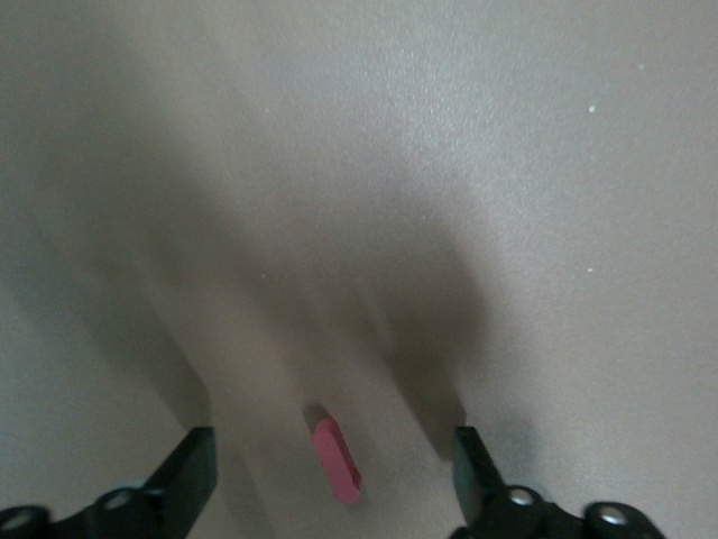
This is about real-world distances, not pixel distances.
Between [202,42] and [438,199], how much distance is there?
0.087 m

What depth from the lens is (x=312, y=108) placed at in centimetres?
13.3

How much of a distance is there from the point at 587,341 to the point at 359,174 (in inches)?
3.54

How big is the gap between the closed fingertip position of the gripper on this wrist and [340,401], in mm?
25

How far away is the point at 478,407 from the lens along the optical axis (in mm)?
145

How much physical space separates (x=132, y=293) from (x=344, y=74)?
0.330 feet

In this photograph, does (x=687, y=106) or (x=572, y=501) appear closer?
(x=687, y=106)

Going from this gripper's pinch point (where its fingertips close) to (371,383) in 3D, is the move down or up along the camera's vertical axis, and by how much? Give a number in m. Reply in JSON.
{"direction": "up", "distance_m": 0.026}

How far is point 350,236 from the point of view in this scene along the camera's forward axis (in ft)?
0.456

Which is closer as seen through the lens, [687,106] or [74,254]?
[687,106]

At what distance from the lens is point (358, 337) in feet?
0.473

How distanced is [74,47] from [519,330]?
0.167 metres

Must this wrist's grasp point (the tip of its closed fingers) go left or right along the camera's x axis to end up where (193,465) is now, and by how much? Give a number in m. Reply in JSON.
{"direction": "left", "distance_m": 0.041}

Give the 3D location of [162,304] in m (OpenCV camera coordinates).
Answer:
(-0.068, 0.010, 0.148)

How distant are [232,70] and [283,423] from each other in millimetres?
117

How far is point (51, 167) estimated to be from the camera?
0.469 feet

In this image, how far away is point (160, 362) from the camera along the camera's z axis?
0.151 metres

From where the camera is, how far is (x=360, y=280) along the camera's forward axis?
141 mm

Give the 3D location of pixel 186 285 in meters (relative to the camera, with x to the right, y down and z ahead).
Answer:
(-0.059, 0.004, 0.146)

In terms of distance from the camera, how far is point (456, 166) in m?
0.133

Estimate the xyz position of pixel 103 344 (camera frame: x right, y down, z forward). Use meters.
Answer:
(-0.091, 0.025, 0.152)

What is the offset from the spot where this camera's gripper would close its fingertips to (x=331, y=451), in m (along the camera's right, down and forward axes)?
(0.000, -0.002, -0.018)

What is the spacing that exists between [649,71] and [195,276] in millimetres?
152

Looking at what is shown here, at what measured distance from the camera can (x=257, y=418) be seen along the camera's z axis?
15.2cm
